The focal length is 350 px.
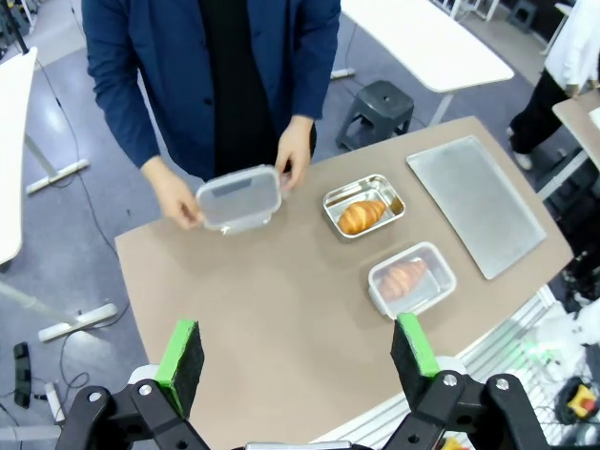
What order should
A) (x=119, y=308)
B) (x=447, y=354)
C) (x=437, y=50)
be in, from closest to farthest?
(x=447, y=354) < (x=437, y=50) < (x=119, y=308)

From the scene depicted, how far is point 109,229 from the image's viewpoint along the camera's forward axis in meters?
1.719

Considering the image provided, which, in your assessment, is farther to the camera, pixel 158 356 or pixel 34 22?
pixel 34 22

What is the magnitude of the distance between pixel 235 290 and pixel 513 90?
3240mm

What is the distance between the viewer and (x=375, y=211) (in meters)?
0.810

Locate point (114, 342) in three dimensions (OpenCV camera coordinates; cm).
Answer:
(-90.3, 57.3, 145.7)

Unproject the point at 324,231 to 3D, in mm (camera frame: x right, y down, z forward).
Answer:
(59, 15, 821)

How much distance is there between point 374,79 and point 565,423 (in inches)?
96.17

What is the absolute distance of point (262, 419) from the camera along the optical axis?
0.613 metres

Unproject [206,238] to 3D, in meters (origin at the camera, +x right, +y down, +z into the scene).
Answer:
(-0.217, 0.032, 0.784)

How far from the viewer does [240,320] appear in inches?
27.73

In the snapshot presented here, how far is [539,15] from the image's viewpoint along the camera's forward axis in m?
3.242

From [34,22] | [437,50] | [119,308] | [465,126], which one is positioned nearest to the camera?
[465,126]

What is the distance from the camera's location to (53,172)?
1.753 meters

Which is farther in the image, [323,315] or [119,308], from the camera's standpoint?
[119,308]

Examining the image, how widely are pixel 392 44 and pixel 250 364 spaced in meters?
1.269

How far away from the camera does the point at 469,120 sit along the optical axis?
107.1cm

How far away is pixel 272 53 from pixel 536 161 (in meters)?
2.490

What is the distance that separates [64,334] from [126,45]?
5.045ft

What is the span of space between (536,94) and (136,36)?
2.240 m

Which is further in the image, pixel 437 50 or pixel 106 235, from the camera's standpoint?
pixel 106 235

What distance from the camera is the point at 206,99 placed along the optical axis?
68.0 cm

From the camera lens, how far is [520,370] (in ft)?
2.683
